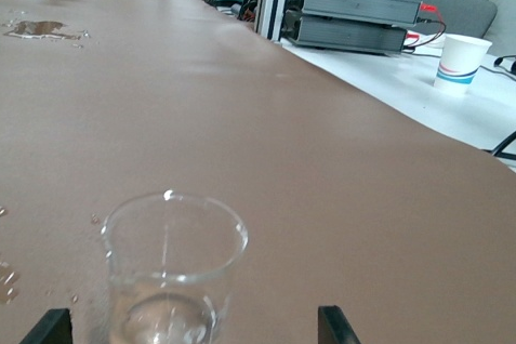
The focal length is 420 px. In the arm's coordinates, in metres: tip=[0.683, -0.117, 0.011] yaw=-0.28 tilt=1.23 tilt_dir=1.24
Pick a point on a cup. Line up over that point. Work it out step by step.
Cup: at (173, 293)
Going straight down, the gripper lands at: (196, 315)
Error right in the image ≈ -0.010 m
Error up in the image ≈ 0.007 m
Image right, in the arm's axes = (cos(yaw), sin(yaw)) = (cos(-0.28), sin(-0.28)) = (0.961, -0.276)
Image up, in the arm's axes = (-sin(yaw), cos(yaw)) = (0.276, 0.961)
Move = error right × image right + error up × image up = -0.010 × (0.961, -0.276) + 0.007 × (0.276, 0.961) = (-0.008, 0.009) m
Goal = tip + move = (0.683, -0.117) + (-0.008, 0.009) = (0.675, -0.108) m
Length of the move = √((-0.008)² + 0.009²) = 0.012 m
Lined up before moving (within 0.02 m)? 0.012 < 0.02, so yes
